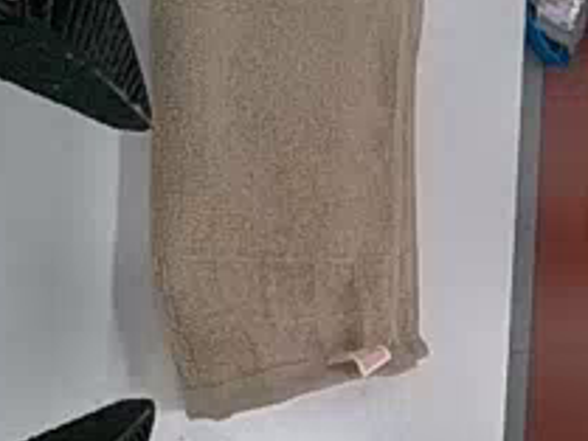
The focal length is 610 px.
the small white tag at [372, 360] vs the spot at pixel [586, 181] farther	the spot at pixel [586, 181]
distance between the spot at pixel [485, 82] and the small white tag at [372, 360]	23.5 centimeters
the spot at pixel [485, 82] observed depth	43.3 centimeters
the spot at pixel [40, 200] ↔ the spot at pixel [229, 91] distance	9.1 centimeters
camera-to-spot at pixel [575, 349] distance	229.8 centimeters
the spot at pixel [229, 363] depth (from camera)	25.5 centimeters
